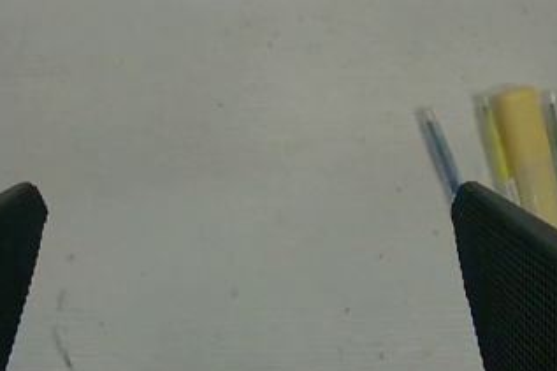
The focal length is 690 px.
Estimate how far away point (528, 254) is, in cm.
10.7
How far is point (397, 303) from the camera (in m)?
0.39
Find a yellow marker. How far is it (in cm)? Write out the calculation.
Pixel: (519, 115)
Opposite edges: (509, 166), (552, 156)
Size in the image = √((552 − 509)² + (166 − 156)²) = 44 px
Actual size ≈ 2.5 cm
Depth = focal length × actual size ÷ size in the image = 690 × 2.5 ÷ 44 = 39.2 cm
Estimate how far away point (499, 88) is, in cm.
41.6
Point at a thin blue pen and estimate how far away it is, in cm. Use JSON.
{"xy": [429, 127], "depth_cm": 40.7}
